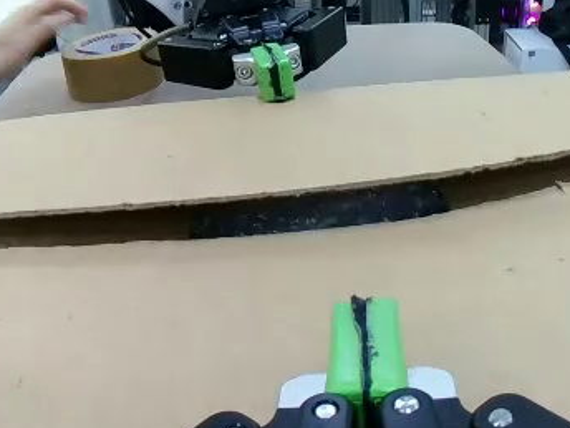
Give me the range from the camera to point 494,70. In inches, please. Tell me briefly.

Around 24.2 inches.

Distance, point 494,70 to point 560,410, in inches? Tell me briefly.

21.5 inches or so.

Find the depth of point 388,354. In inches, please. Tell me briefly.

Roughly 5.0 inches from the viewpoint.

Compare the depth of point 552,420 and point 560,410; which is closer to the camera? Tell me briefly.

Closer: point 552,420

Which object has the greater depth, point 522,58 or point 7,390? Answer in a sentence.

I think point 522,58.

